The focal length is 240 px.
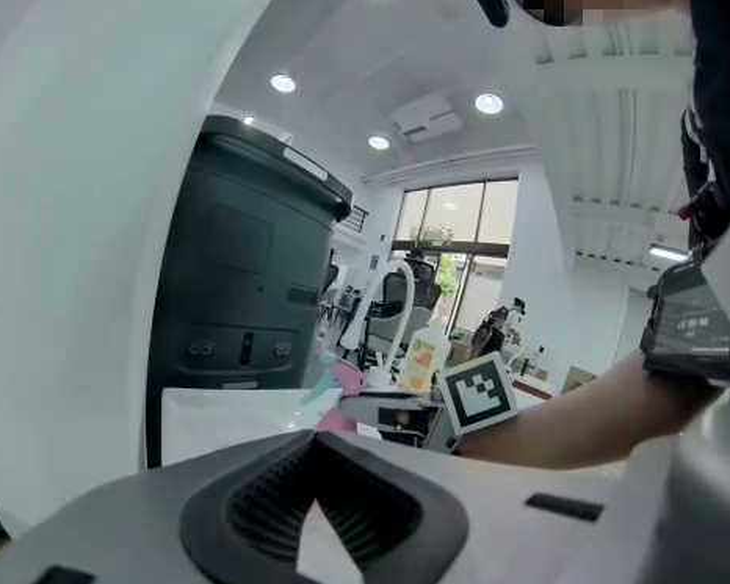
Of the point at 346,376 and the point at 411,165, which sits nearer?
the point at 346,376

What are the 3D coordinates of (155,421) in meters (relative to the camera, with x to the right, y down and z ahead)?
(-0.460, 0.288, 0.350)

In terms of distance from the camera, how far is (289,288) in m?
0.595

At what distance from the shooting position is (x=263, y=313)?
1.787ft

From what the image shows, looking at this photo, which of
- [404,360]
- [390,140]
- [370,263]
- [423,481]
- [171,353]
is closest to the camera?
[423,481]

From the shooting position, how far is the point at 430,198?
6422 millimetres

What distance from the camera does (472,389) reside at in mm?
217

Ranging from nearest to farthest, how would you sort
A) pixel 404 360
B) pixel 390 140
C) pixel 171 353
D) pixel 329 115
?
1. pixel 171 353
2. pixel 404 360
3. pixel 329 115
4. pixel 390 140

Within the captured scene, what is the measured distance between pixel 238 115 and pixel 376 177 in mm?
3973

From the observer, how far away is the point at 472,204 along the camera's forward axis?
560.3 cm

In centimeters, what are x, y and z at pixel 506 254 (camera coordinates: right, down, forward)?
(302.9, -83.5, 488.1)

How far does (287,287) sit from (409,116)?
5.712 m

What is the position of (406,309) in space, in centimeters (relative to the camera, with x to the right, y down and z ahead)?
(9.7, 3.9, 55.6)

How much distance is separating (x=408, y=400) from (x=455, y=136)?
6.474 m

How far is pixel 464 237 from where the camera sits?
18.404 feet

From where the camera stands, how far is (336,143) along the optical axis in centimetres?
584.7

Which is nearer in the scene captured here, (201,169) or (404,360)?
(201,169)

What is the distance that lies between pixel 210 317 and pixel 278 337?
0.198 metres

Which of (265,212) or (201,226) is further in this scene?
(265,212)

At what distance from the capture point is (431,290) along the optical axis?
211.1 centimetres

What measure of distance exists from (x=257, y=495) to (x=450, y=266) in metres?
6.124

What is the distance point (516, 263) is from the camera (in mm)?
4486

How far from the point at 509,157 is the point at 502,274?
8.248 ft
